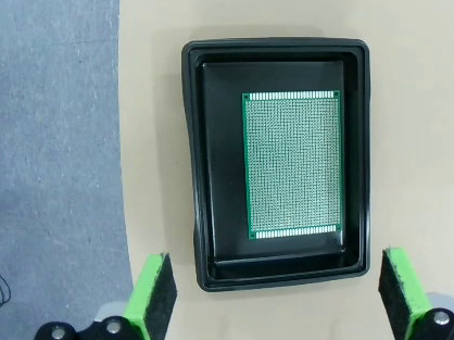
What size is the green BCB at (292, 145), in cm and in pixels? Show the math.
Physical size ~ 11.9 cm
Edges: (291, 92), (296, 236)
Size in pixels = sqrt((296 - 291)**2 + (236 - 92)**2) = 144 px
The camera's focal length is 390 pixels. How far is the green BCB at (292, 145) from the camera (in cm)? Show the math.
Depth = focal length * physical size / size in pixels = 390 * 11.9 / 144 = 32.2 cm
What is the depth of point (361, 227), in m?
0.306
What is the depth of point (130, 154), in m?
0.297
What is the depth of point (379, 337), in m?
0.352
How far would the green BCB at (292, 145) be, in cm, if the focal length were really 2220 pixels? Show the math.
Depth = focal length * physical size / size in pixels = 2220 * 11.9 / 144 = 183.5 cm
